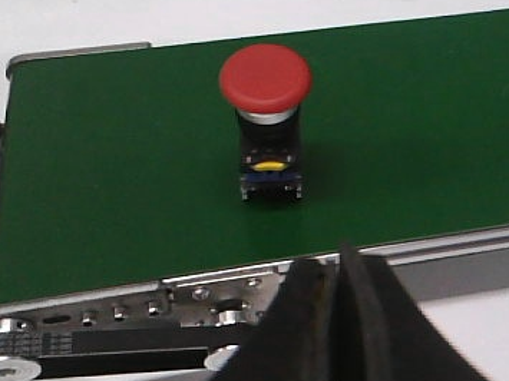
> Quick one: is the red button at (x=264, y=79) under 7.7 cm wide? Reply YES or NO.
YES
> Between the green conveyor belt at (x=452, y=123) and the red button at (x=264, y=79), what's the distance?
About 13.2 cm.
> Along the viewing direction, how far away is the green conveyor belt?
The green conveyor belt sits about 37.9 cm away.
